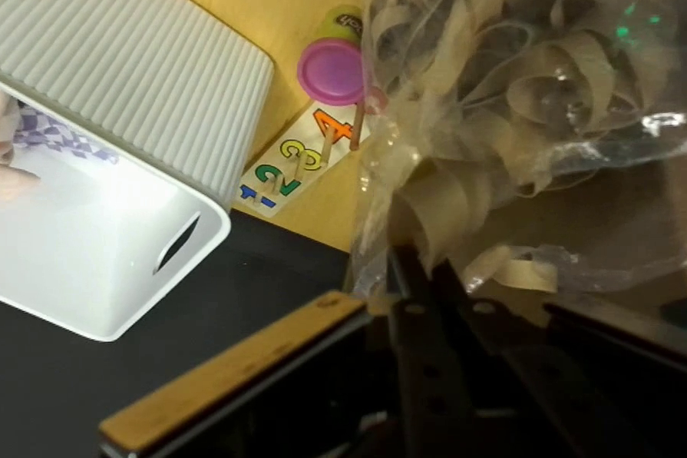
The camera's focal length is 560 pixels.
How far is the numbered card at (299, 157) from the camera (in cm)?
52.1
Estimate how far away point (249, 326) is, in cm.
61.8
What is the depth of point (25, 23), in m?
0.313
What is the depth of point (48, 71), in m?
0.307
